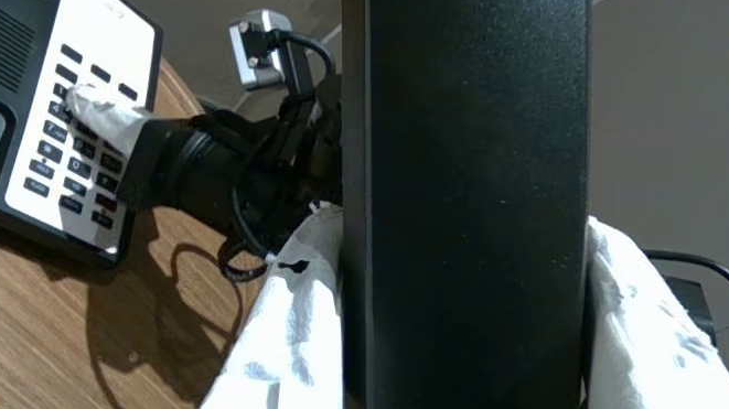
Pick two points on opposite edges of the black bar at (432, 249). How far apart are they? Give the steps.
Real size ≈ 3.9 cm
Opposite edges: (345, 249), (583, 249)
Size in the image = 583 − 345 = 238 px
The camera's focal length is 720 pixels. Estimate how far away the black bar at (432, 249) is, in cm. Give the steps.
Depth = focal length × real size / size in the image = 720 × 3.9 / 238 = 11.8 cm
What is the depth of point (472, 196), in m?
0.116
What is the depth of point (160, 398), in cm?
47.8
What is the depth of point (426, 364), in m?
0.118
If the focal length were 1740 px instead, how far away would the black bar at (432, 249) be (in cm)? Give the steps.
Depth = focal length × real size / size in the image = 1740 × 3.9 / 238 = 28.5 cm
